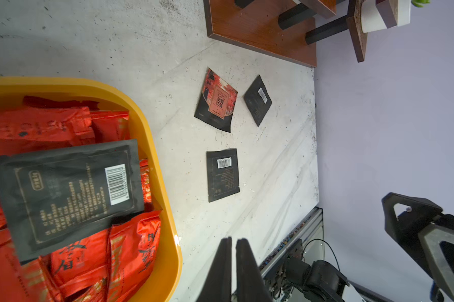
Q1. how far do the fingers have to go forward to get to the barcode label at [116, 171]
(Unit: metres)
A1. roughly 0.075 m

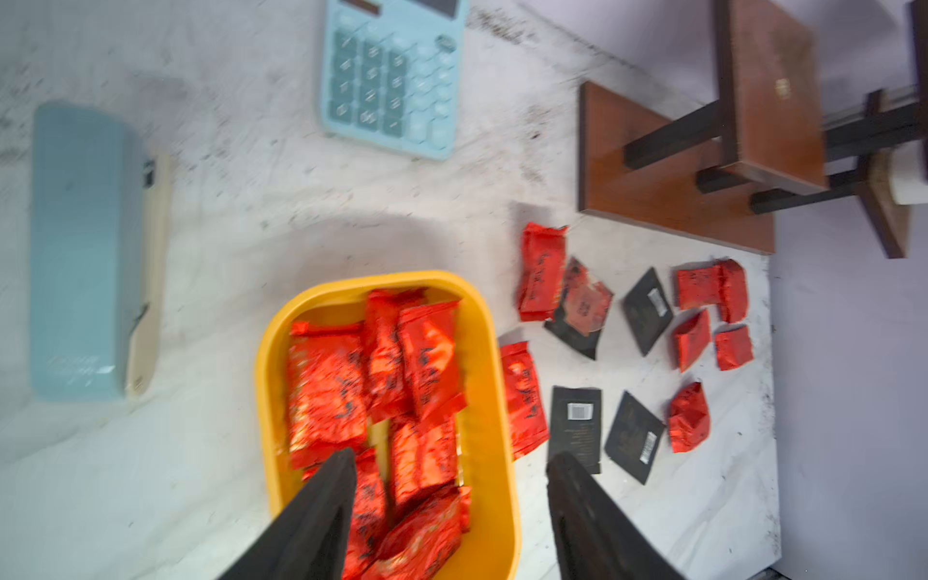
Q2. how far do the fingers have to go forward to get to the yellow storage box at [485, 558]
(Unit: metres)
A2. roughly 0.081 m

